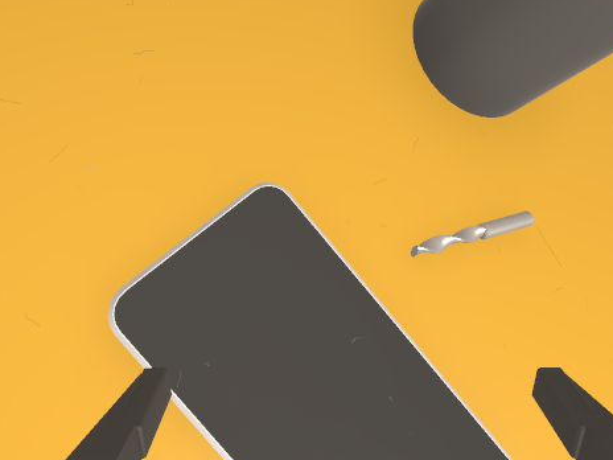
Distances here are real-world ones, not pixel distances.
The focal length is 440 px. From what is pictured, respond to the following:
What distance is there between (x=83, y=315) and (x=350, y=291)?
0.302ft

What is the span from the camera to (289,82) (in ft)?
0.61

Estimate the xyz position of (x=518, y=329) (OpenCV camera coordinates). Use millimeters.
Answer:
(96, 45, 199)

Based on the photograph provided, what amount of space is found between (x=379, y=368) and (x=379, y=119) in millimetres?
107

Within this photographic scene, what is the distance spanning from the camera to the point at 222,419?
14.4 cm

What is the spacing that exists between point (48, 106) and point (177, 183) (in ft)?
0.17

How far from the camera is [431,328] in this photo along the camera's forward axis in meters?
0.18

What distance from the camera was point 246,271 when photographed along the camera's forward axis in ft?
0.51

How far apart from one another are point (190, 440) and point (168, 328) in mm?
38

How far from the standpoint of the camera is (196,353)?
14.5cm

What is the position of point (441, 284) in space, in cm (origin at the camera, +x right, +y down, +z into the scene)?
(5.9, 2.4, 19.1)

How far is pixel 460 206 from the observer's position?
202 mm

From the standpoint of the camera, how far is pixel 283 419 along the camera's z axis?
0.491 feet

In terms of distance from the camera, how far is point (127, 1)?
0.557ft
